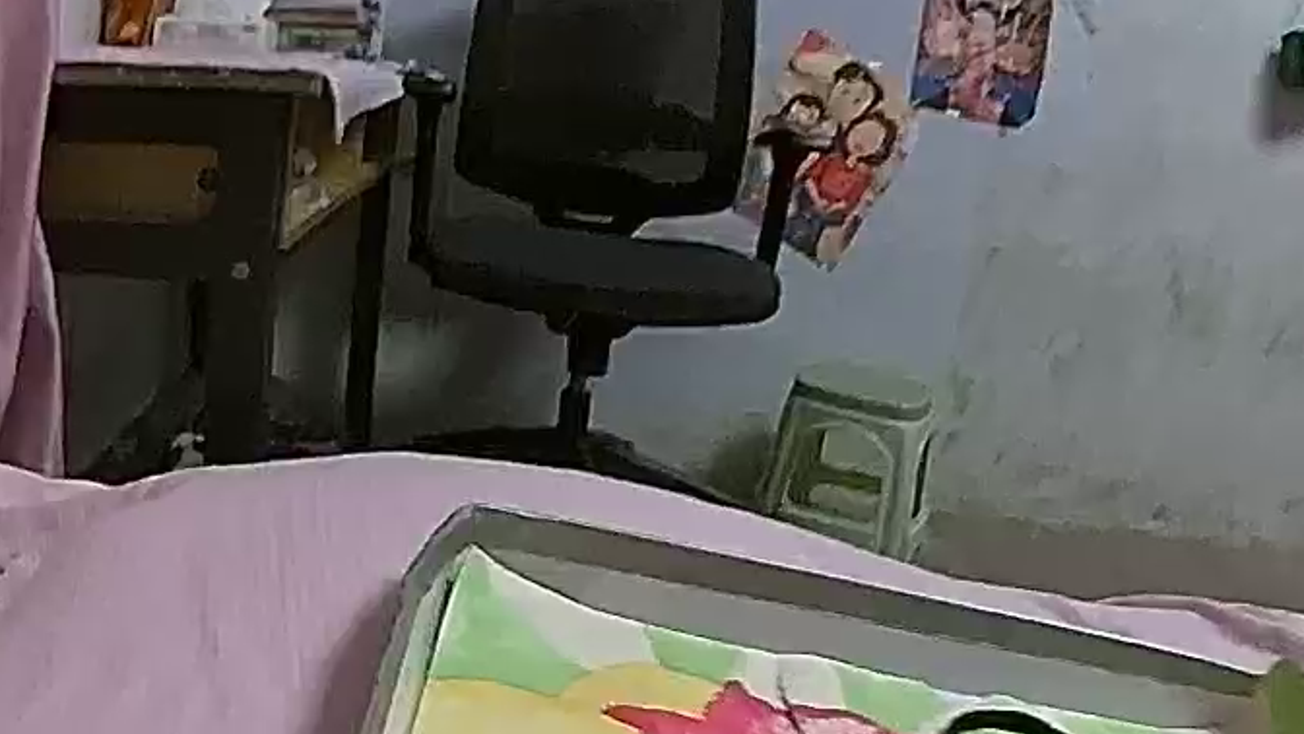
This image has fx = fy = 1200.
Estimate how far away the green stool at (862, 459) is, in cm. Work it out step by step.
Physical size ≈ 25.7 cm
Edge pixels: (774, 445), (927, 470)
Size in the image = √((927 − 774)² + (470 − 445)²) = 155 px
Distance from the camera = focal length × physical size / size in the image = 1200 × 25.7 / 155 = 199.0 cm
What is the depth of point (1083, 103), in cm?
198.5
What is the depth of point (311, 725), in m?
0.32
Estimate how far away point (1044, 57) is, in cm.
195.4
